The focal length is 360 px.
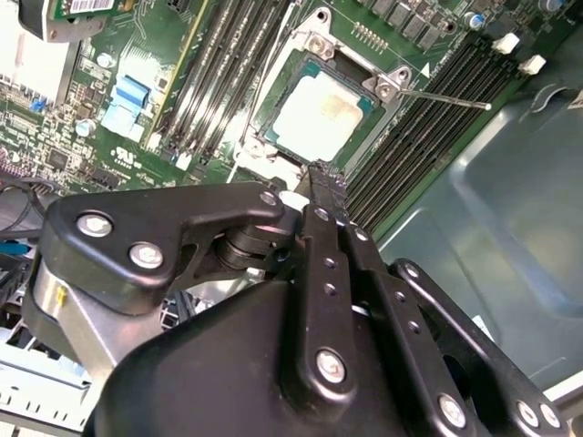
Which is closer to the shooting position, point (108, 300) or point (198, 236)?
point (108, 300)

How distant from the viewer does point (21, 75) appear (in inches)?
7.92

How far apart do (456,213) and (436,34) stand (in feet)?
0.326

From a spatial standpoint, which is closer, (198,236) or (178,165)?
(198,236)

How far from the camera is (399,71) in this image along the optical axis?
203 millimetres

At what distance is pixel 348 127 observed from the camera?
0.214 metres

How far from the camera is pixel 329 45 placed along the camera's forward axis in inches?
7.59

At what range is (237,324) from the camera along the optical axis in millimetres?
70

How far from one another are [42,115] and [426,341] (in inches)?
9.80

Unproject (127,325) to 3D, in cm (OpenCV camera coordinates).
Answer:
(-3.1, 2.1, 6.8)

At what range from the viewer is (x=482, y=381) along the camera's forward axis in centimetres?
8.9

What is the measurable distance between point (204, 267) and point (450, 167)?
189mm

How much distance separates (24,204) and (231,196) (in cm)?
23.1

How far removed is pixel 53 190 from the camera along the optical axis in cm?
25.1

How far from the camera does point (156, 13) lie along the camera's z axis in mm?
190

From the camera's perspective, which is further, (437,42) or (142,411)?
(437,42)

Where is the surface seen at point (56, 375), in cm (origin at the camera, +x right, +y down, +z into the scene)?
(-15.4, 10.5, 23.5)

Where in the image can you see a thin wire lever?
[442,98]
